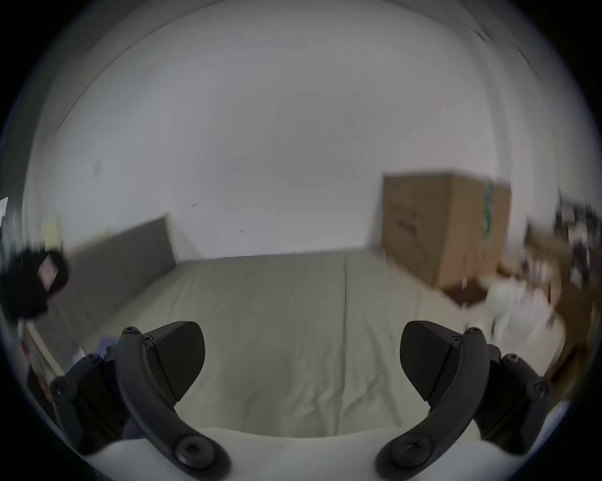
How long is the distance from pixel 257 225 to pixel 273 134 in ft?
1.889

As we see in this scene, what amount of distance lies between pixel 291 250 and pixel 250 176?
0.533m

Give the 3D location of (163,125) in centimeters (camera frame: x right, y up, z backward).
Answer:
(-98.0, 82.2, -83.8)

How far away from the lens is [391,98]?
81.6 cm

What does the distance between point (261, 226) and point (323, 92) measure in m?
0.942

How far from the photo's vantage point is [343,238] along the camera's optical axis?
1149 millimetres

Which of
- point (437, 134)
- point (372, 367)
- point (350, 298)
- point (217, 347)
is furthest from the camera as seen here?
point (437, 134)

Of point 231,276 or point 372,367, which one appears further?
point 231,276

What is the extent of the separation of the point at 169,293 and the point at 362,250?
110.0 cm

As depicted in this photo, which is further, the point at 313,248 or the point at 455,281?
the point at 313,248

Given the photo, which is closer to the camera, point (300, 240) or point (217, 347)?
point (217, 347)

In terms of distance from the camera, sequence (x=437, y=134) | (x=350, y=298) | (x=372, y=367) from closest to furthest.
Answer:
(x=372, y=367), (x=350, y=298), (x=437, y=134)

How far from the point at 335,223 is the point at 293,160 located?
18.66 inches

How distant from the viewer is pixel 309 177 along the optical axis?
102.4cm

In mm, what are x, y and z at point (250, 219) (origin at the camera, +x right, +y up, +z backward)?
(-317, 134, -1098)

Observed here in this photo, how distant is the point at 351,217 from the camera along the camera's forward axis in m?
1.107

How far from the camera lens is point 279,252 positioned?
1161mm

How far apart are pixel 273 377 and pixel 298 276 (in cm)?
47.6

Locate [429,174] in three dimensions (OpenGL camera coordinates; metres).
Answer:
(0.507, 0.262, -0.553)

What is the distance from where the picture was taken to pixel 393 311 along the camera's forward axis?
1.552 feet

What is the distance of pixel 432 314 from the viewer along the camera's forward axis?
1.339 feet

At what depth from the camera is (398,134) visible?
911 millimetres

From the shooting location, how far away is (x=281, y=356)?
1.311 ft
